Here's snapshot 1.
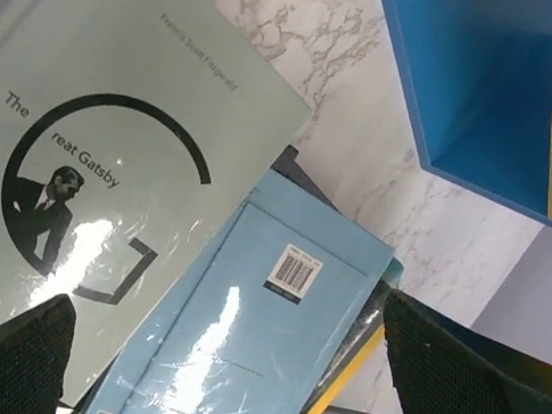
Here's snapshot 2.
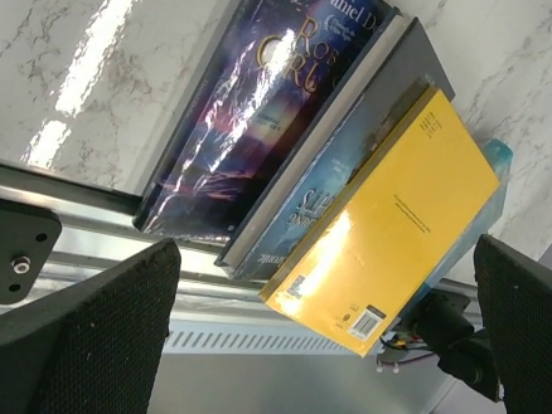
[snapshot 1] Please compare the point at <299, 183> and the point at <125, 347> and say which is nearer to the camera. point at <125, 347>
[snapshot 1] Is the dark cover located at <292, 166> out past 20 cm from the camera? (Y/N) Y.
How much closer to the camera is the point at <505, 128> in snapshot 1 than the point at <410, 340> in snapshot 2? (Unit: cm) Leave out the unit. 20.0
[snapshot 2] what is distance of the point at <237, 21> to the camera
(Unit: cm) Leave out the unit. 30.3
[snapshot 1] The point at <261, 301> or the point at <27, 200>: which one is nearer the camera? point at <27, 200>
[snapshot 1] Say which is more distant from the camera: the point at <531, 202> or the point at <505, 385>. point at <531, 202>
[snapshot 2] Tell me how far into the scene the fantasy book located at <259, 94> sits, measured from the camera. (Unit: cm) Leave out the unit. 32.9
